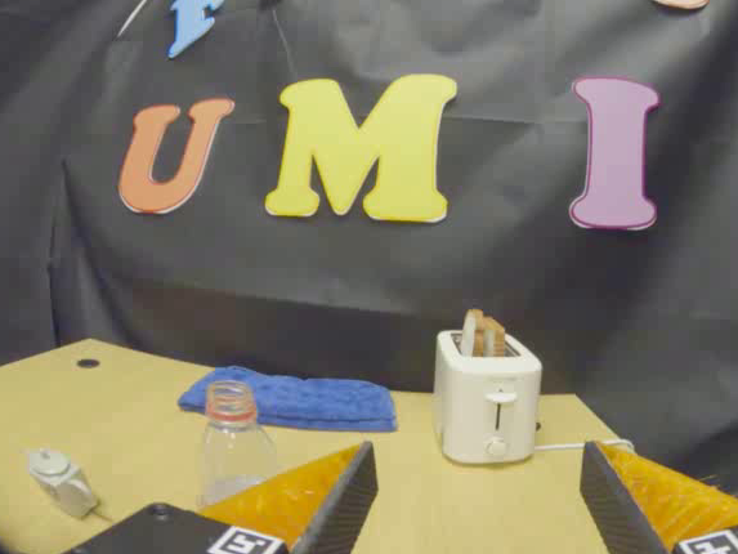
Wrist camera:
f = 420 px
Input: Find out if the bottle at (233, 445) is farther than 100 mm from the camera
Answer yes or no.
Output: yes
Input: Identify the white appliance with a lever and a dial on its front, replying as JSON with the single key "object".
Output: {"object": "toaster"}
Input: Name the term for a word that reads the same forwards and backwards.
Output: A palindrome
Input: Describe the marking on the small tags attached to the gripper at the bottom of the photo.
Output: Black-and-white square marker patterns
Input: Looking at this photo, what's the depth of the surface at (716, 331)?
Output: 493 mm
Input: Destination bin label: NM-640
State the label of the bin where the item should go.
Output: The item should go in the bin labelled NM-640.
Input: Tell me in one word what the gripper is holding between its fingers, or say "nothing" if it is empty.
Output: Nothing
